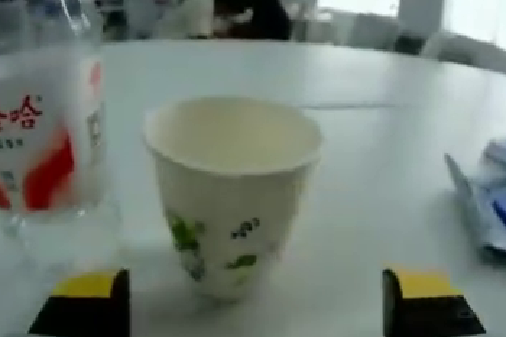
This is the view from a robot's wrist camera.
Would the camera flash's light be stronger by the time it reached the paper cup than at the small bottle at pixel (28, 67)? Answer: no
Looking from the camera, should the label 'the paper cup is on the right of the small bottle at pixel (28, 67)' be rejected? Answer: no
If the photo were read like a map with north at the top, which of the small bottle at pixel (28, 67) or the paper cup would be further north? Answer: the small bottle
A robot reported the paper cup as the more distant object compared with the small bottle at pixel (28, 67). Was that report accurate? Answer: yes
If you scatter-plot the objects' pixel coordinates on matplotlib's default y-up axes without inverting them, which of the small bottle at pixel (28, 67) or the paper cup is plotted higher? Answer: the paper cup
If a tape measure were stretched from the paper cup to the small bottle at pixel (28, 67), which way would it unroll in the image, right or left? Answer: left
